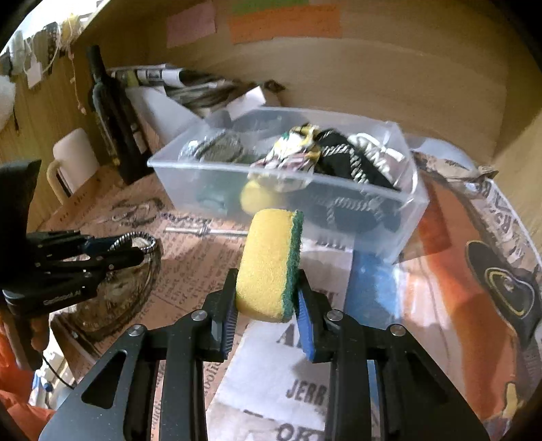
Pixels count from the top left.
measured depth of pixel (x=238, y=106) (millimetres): 310
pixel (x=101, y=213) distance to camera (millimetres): 253
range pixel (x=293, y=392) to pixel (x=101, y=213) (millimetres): 342
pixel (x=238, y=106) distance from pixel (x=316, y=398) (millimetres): 377
